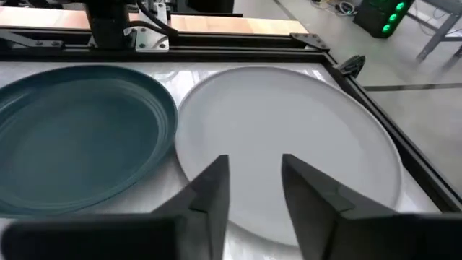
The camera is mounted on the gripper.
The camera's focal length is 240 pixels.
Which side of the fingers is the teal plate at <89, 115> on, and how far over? left 0.172 m
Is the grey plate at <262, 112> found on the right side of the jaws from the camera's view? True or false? true
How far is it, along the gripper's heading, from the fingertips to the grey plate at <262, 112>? 0.201 m
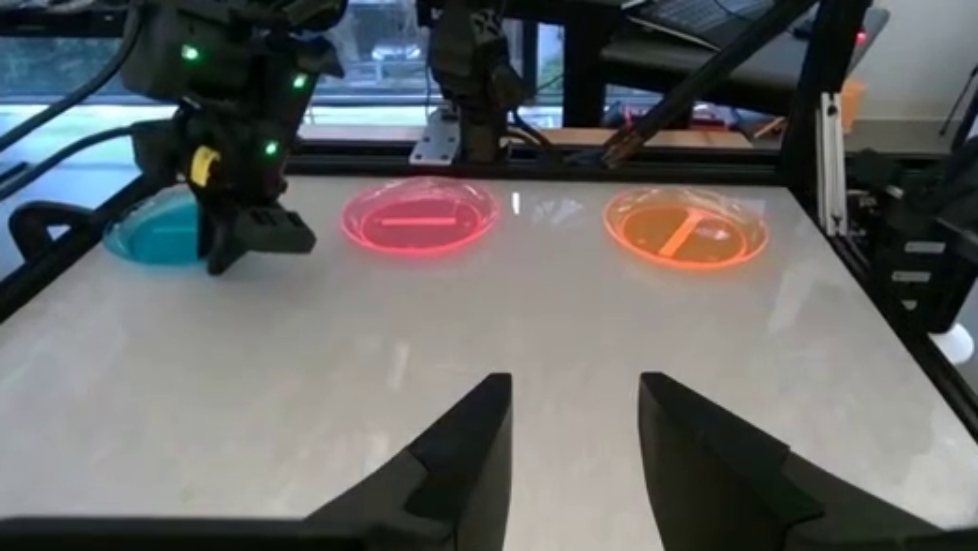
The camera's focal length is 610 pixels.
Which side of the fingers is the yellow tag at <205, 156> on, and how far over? left 0.245 m
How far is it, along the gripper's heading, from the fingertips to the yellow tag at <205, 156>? 0.360 m
